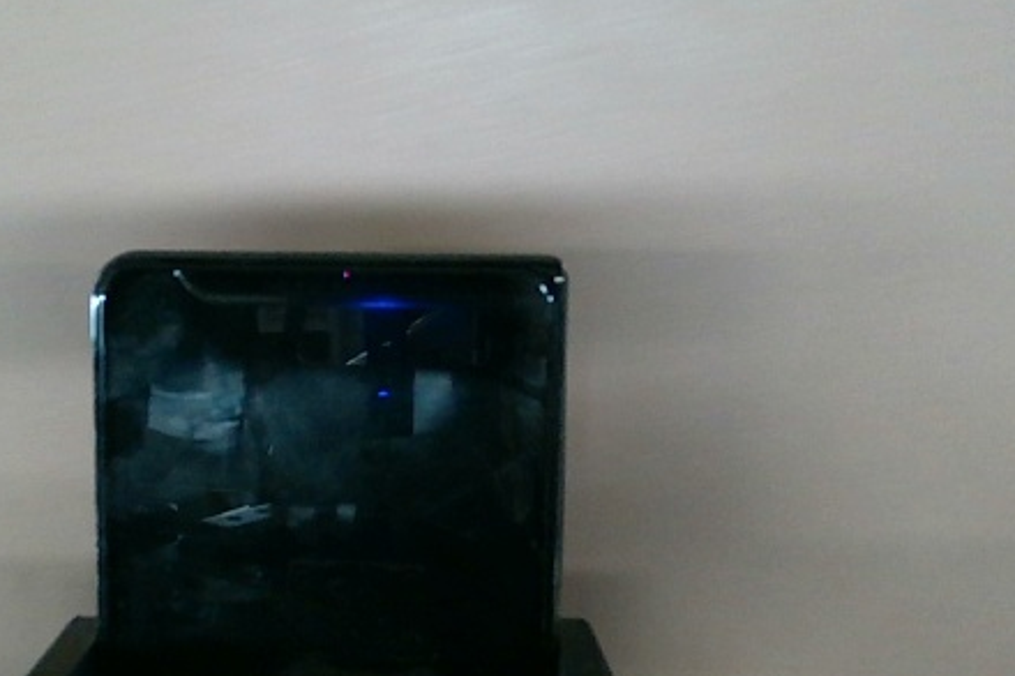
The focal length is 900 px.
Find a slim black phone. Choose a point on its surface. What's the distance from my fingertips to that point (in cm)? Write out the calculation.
Where the fingertips would meet: pixel (329, 652), depth ≈ 16.4 cm
Slim black phone: pixel (328, 430), depth ≈ 13.1 cm
Ahead = object depth − fingertip depth = 13.1 − 16.4 = -3.3 cm
Right of the fingertips ≈ 0.2 cm
Down from the fingertips ≈ -4.5 cm
Total distance = √(ahead² + right² + down²) = √((-3.3)² + 0.2² + (-4.5)²) = 5.6 cm
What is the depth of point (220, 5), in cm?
16.0
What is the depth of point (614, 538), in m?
0.178
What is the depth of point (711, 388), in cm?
17.0
